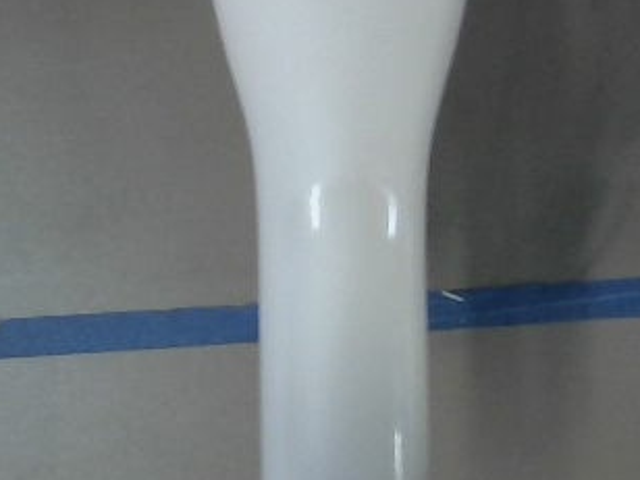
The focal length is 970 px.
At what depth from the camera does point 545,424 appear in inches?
9.38

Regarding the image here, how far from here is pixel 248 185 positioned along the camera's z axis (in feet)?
0.704

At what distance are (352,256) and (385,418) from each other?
0.022 meters

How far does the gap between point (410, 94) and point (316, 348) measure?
36 millimetres

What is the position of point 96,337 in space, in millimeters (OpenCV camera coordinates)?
(-52, 23, 224)

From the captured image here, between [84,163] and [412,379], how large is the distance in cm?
10.8

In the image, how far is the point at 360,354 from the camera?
0.129 m

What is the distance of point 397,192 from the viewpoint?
13.0cm

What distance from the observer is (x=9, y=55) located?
0.664 ft

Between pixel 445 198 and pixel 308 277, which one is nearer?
pixel 308 277

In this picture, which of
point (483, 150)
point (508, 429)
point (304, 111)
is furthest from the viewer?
point (508, 429)

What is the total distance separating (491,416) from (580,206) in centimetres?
5.5

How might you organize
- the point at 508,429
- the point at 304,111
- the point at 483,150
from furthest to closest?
the point at 508,429, the point at 483,150, the point at 304,111

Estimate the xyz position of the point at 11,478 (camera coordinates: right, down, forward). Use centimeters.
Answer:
(-7.6, 5.9, 23.4)

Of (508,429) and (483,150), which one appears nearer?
(483,150)

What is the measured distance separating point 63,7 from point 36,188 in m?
0.040

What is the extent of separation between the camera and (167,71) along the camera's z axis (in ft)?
0.674

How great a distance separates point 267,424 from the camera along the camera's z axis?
0.136 m

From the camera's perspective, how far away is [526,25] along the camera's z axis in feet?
0.682

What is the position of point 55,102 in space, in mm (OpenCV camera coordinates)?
(-57, -30, 206)

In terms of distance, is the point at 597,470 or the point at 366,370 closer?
the point at 366,370

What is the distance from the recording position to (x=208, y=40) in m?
0.204

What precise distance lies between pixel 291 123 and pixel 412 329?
0.032 metres
